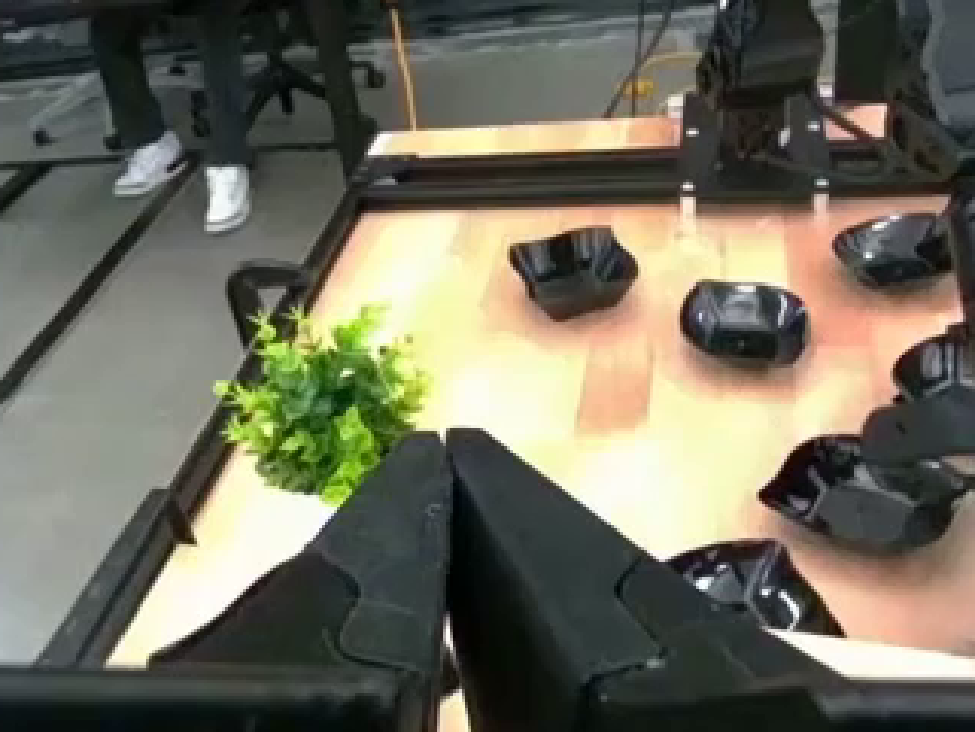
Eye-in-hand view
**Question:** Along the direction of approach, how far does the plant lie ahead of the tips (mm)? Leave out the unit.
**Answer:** 400

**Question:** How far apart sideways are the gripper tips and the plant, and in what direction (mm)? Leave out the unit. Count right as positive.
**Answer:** -22

